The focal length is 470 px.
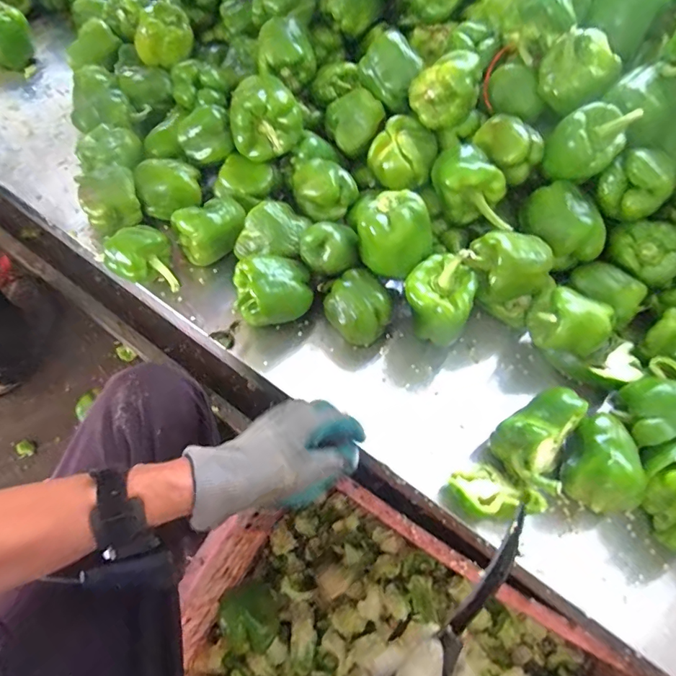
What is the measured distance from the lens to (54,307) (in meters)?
0.92

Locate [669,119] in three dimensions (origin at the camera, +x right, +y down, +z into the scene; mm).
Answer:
(380, -250, 536)

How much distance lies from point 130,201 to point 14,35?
40.6 centimetres

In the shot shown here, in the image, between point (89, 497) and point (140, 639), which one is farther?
point (140, 639)

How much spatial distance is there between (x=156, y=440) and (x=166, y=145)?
1.359 ft

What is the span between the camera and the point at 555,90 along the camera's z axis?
52.4cm

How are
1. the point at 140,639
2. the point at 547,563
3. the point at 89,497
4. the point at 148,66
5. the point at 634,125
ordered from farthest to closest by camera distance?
1. the point at 148,66
2. the point at 634,125
3. the point at 547,563
4. the point at 140,639
5. the point at 89,497

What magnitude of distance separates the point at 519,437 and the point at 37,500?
0.40 m

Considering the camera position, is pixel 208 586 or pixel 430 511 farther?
pixel 208 586

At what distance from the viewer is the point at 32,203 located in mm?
628

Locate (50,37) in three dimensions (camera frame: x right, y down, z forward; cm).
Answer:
(-49.6, -51.9, 80.7)

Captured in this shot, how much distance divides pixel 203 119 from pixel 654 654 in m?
0.73

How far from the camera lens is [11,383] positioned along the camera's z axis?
0.84m

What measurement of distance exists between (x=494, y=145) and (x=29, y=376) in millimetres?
860

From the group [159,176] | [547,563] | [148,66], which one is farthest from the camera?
[148,66]

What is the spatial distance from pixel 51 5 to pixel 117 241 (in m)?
0.60

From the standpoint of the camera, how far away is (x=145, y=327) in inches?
37.85

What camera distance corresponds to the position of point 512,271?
0.49 metres

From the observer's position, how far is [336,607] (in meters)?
0.64

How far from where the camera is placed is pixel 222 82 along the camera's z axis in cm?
64.1

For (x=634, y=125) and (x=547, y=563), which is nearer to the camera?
(x=547, y=563)

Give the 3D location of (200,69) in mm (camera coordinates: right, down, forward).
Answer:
(-181, -353, 616)

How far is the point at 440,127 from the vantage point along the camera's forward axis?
573 mm
